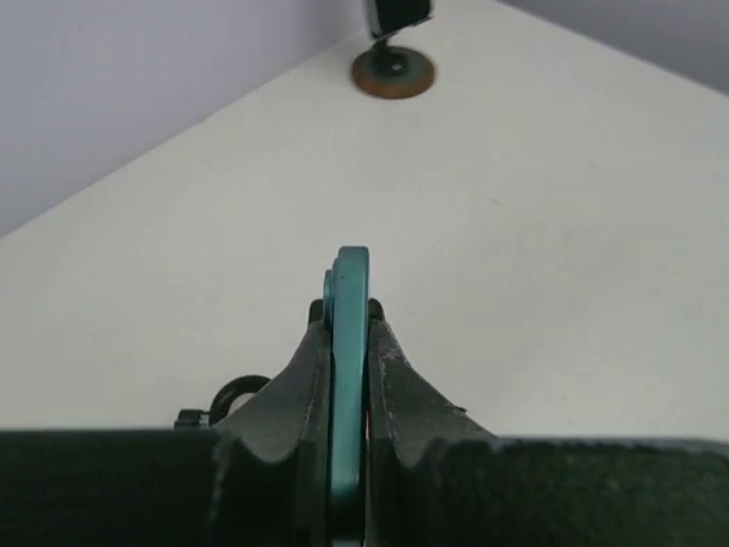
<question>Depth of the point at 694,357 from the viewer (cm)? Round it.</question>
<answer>38</answer>
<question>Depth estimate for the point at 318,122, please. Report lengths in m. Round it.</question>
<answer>0.54</answer>
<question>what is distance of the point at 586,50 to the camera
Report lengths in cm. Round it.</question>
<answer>60</answer>
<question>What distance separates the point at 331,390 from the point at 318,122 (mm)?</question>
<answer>472</answer>
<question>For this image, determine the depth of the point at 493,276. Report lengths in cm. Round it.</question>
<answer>43</answer>
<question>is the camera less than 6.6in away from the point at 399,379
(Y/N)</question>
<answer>Y</answer>
